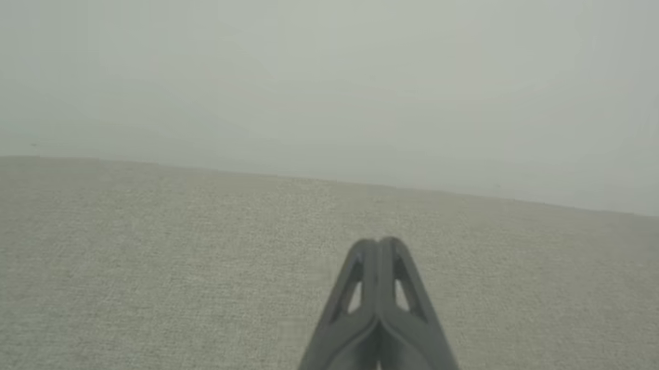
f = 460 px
Of the spot at (522, 346) and the spot at (488, 230), which has the smaller depth?
a. the spot at (488, 230) b. the spot at (522, 346)
-> b
Give me the direct distance from the spot at (549, 252) to the spot at (323, 112).
a. 233mm b. 525mm c. 350mm d. 788mm
-> c
Give me the depth of the spot at (528, 265).
a. 210mm b. 349mm c. 126mm
-> b
hey which is further back, the spot at (501, 45) or the spot at (530, 338)
a. the spot at (530, 338) b. the spot at (501, 45)
-> b
Check whether the spot at (549, 252) lies at a greater depth than the spot at (323, 112).
a. No b. Yes
-> a
need distance the spot at (528, 265) to the spot at (530, 338)
a. 607mm b. 171mm c. 322mm d. 91mm
-> d
what's the real distance the spot at (522, 346) to the spot at (501, 45)
a. 289mm b. 428mm c. 196mm
-> b
